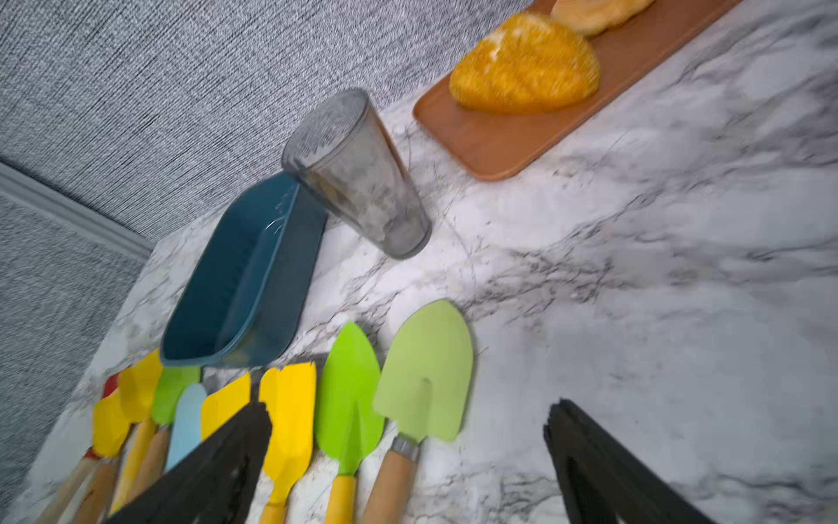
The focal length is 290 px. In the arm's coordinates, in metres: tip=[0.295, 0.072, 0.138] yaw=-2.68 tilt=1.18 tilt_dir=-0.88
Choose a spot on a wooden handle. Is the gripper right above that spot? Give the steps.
Wooden handle: pixel (394, 481)
Where the gripper would land: (507, 458)
Error right in the picture ≈ -0.073 m
Error up in the picture ≈ -0.012 m
Picture right, in the arm's axes = (cos(yaw), sin(yaw)) = (cos(-2.68), sin(-2.68)) = (-0.895, -0.445)
Picture up, in the arm's axes = (-sin(yaw), cos(yaw)) = (0.445, -0.895)
Move = error right × picture right + error up × picture up = -0.073 × (-0.895, -0.445) + (-0.012) × (0.445, -0.895) = (0.060, 0.043) m
Target = tip + move = (0.295, 0.072) + (0.060, 0.043) = (0.355, 0.115) m
Length of the move = √(0.060² + 0.043²) = 0.074 m
Lined up (within 0.02 m)? 0.074 ≥ 0.02, so no
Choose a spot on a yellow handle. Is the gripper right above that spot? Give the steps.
Yellow handle: pixel (341, 499)
Where the gripper would land: (507, 458)
Error right in the picture ≈ -0.118 m
Error up in the picture ≈ -0.020 m
Picture right, in the arm's axes = (cos(yaw), sin(yaw)) = (cos(-2.68), sin(-2.68)) = (-0.895, -0.445)
Picture up, in the arm's axes = (-sin(yaw), cos(yaw)) = (0.445, -0.895)
Move = error right × picture right + error up × picture up = -0.118 × (-0.895, -0.445) + (-0.020) × (0.445, -0.895) = (0.097, 0.070) m
Target = tip + move = (0.295, 0.072) + (0.097, 0.070) = (0.392, 0.142) m
Length of the move = √(0.097² + 0.070²) = 0.120 m
Lined up (within 0.02 m)? 0.120 ≥ 0.02, so no
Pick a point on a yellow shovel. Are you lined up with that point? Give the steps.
Yellow shovel: pixel (286, 388)
Where the gripper would land: (507, 458)
Error right in the picture ≈ -0.195 m
Error up in the picture ≈ 0.057 m
Picture right, in the arm's axes = (cos(yaw), sin(yaw)) = (cos(-2.68), sin(-2.68)) = (-0.895, -0.445)
Picture up, in the arm's axes = (-sin(yaw), cos(yaw)) = (0.445, -0.895)
Move = error right × picture right + error up × picture up = -0.195 × (-0.895, -0.445) + 0.057 × (0.445, -0.895) = (0.200, 0.036) m
Target = tip + move = (0.295, 0.072) + (0.200, 0.036) = (0.495, 0.108) m
Length of the move = √(0.200² + 0.036²) = 0.203 m
Lined up (within 0.02 m)? 0.203 ≥ 0.02, so no
